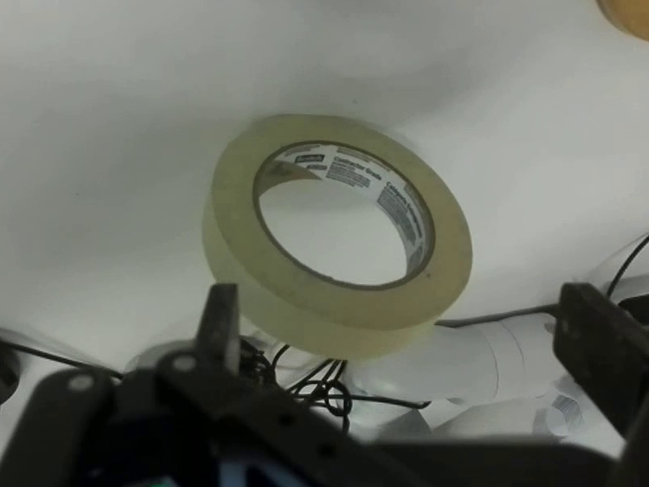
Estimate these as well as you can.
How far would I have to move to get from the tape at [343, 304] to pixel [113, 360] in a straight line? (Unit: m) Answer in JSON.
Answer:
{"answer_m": 0.306}
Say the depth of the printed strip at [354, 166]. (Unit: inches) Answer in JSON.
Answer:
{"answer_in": 10.9}
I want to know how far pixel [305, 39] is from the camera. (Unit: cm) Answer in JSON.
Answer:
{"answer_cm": 24.7}
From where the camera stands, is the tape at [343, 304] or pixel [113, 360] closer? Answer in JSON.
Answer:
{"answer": "tape at [343, 304]"}
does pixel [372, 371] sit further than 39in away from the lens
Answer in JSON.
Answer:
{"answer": false}
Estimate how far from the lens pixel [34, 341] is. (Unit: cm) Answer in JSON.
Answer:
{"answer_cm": 39.3}
